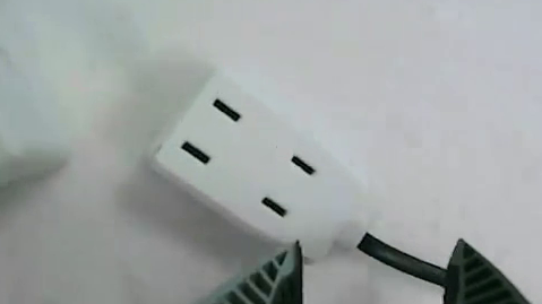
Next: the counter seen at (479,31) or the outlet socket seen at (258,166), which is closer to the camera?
outlet socket
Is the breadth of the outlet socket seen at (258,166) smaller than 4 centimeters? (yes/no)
Yes.
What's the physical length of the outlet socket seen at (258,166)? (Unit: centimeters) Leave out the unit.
6.1
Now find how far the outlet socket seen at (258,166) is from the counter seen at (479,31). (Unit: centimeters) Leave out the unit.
8.2
